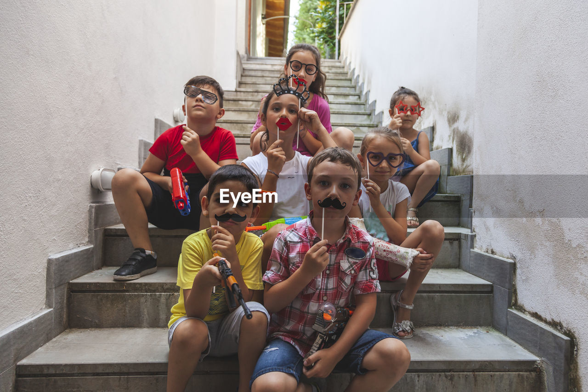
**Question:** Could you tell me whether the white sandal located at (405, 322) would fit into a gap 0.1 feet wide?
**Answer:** No

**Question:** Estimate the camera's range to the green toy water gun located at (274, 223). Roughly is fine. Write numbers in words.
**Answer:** Five feet

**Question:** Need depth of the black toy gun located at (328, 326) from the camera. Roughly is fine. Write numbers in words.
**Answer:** Four feet

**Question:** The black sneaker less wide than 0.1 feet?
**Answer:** No

